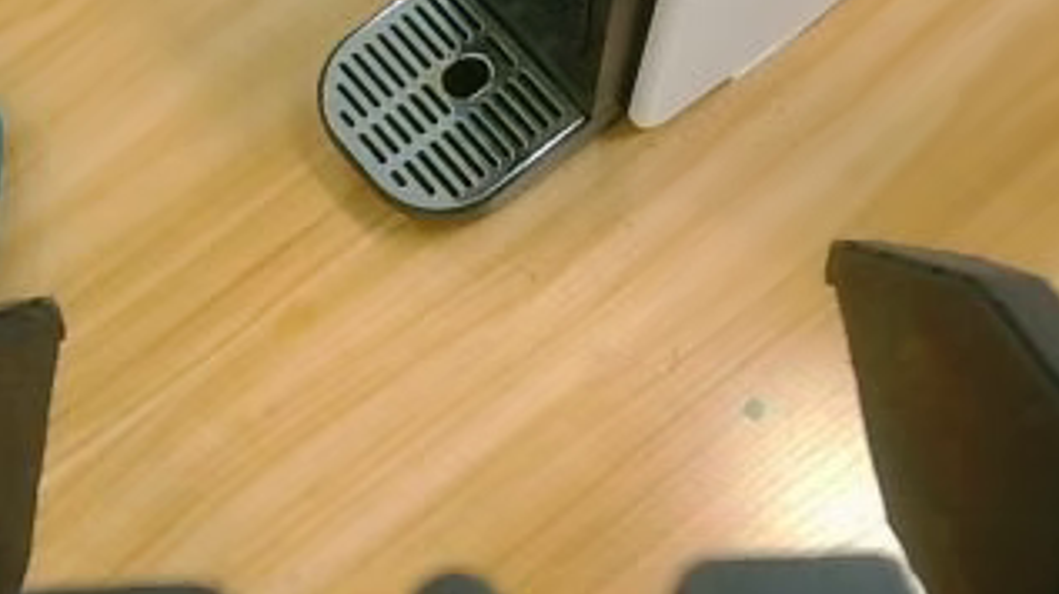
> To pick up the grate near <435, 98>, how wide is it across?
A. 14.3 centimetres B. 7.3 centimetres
B. 7.3 centimetres
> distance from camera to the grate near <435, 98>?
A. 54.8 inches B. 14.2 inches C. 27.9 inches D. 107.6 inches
B. 14.2 inches
